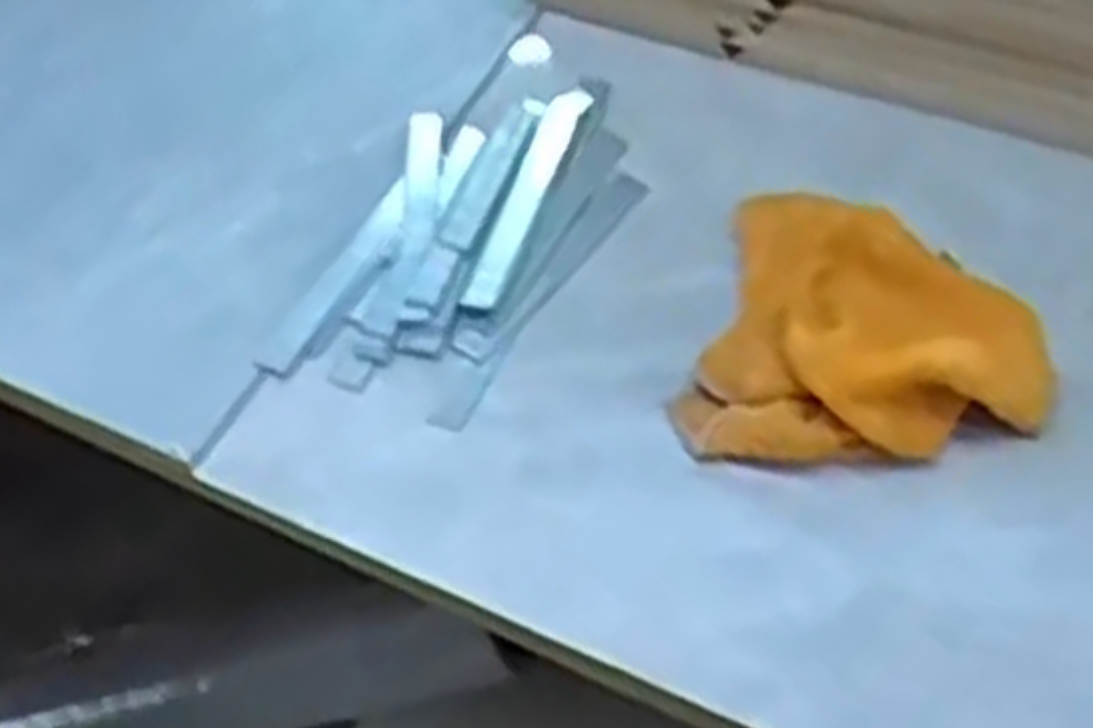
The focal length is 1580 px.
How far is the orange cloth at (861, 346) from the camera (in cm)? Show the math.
Endpoints: (669, 403), (1053, 403)
Physical size ~ 13.9 cm
Apparent size = 1053 - 669 = 384 px
Depth = focal length * physical size / apparent size = 1580 * 13.9 / 384 = 57.2 cm
